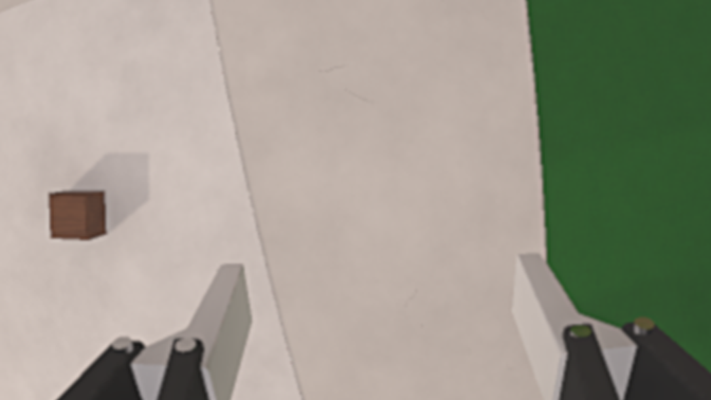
In camera coordinates, the block at pixel (76, 215) has a depth of 40.4 cm.
In camera coordinates, point (69, 226) has a depth of 40.5 cm.
The distance between the camera and point (634, 57) comes out to 129.9 cm.
